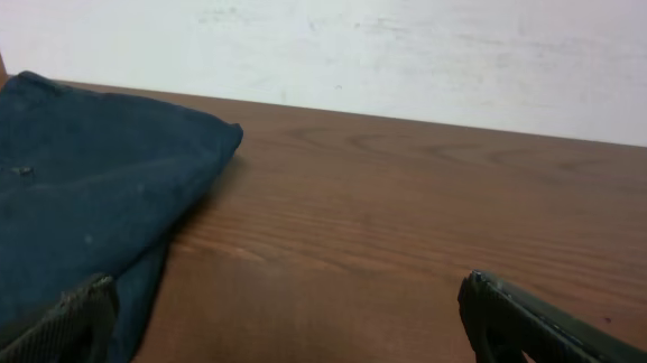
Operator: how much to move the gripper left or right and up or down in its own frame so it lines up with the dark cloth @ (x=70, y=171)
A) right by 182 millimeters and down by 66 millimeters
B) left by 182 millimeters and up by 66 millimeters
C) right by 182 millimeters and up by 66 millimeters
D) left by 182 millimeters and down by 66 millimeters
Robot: D
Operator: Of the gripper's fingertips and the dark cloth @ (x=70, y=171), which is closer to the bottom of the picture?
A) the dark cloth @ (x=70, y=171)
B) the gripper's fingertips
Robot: B
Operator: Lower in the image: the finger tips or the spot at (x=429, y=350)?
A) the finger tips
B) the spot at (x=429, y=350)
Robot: B
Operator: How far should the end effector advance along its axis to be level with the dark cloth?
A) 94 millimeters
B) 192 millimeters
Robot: B
